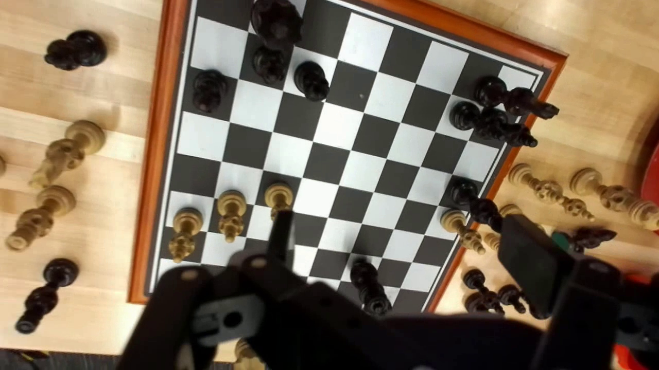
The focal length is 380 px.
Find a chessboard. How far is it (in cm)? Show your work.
Location: (340, 126)
Edges: (146, 146), (511, 160)
Size in the image = √((511 − 146)² + (160 − 146)²) = 365 px
Physical size ≈ 36.9 cm
Distance = focal length × physical size ÷ size in the image = 380 × 36.9 ÷ 365 = 38.4 cm
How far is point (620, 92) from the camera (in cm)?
42.4
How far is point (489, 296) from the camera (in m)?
0.48
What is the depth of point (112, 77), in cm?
32.4
